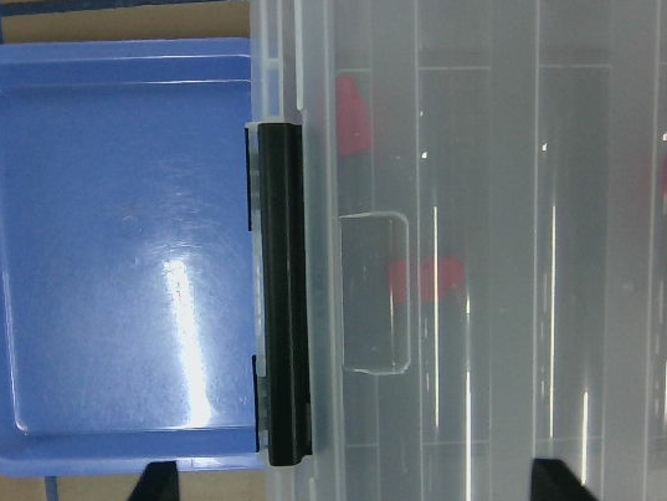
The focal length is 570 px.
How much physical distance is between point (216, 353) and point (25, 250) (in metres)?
0.174

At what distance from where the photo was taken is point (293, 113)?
29.5cm

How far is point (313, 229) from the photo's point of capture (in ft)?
0.982

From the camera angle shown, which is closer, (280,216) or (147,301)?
(280,216)

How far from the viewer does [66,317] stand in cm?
46.0

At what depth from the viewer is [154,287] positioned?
46.1 centimetres

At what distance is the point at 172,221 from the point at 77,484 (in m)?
0.236

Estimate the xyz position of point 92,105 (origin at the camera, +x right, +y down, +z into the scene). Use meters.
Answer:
(-0.189, -0.114, 0.447)

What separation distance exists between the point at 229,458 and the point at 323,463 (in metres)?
0.170

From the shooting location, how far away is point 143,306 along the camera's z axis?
0.462m

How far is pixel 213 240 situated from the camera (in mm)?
460

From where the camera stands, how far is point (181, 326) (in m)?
0.465

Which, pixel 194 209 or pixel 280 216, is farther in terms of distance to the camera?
pixel 194 209

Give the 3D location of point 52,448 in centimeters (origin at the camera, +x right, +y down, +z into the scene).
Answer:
(-22.7, 16.0, 45.6)

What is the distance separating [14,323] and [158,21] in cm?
26.9

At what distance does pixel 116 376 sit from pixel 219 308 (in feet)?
0.334

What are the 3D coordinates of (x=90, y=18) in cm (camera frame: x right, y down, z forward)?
(-19.0, -18.2, 44.5)

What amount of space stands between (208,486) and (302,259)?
28.1 centimetres

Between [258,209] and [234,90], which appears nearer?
[258,209]

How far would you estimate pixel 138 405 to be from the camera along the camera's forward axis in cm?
46.9

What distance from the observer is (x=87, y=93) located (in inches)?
17.53
